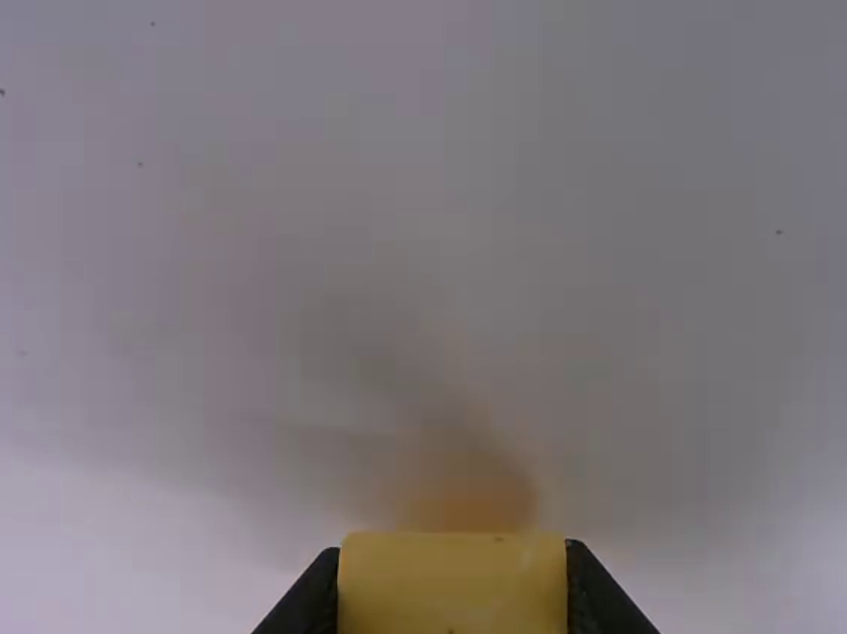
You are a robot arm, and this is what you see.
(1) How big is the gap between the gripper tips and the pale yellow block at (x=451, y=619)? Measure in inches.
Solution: 0.6 in
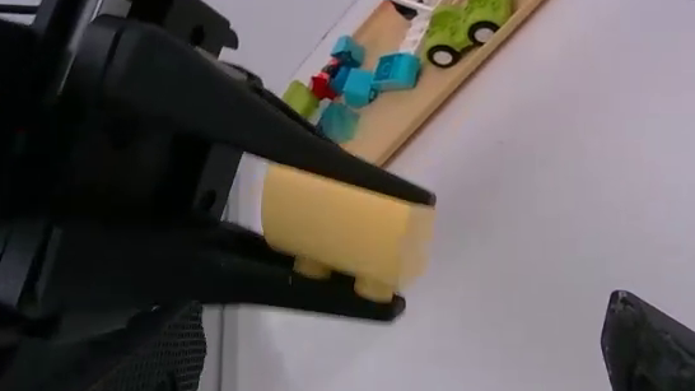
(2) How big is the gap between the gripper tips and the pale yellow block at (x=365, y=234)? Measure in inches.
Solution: 0.8 in
